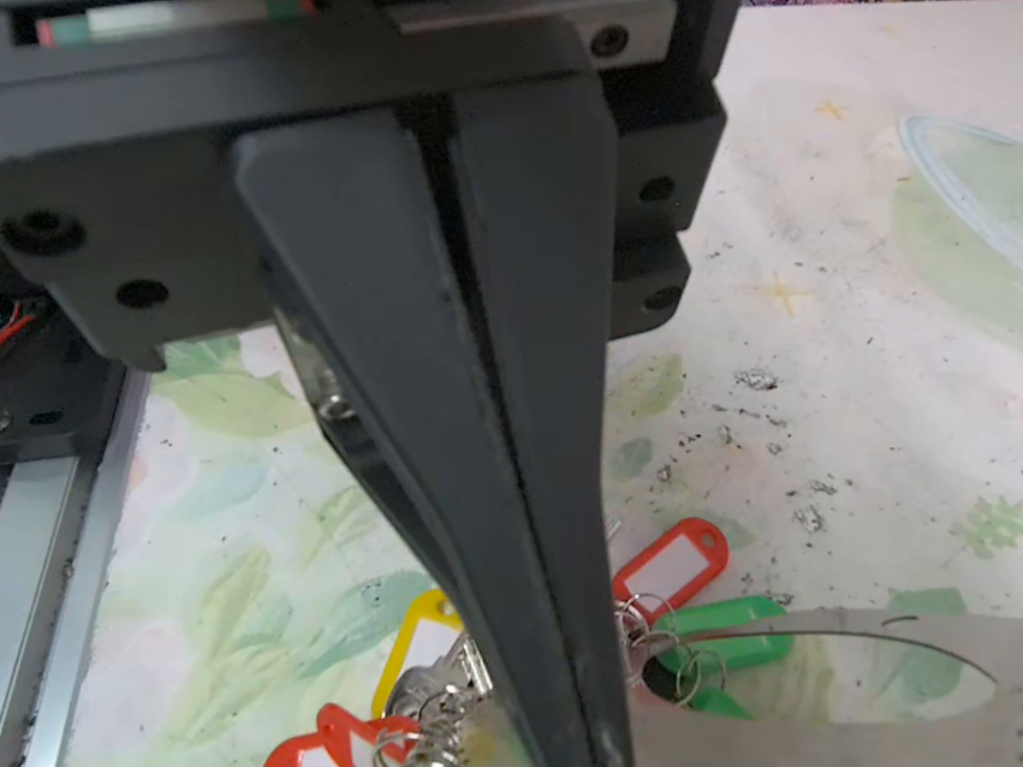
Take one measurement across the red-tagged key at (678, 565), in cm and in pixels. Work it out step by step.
True size ~ 3.8 cm
Edge pixels: (635, 599), (720, 532)
Size in pixels = sqrt((720 - 635)**2 + (599 - 532)**2) = 108 px
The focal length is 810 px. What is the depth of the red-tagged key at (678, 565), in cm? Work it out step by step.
Distance from the camera = focal length * true size / size in pixels = 810 * 3.8 / 108 = 28.5 cm
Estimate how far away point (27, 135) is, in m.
0.085
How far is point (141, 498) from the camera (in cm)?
28.7
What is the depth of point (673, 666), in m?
0.251
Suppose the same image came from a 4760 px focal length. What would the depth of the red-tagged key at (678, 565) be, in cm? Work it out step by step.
Distance from the camera = focal length * true size / size in pixels = 4760 * 3.8 / 108 = 167.5 cm
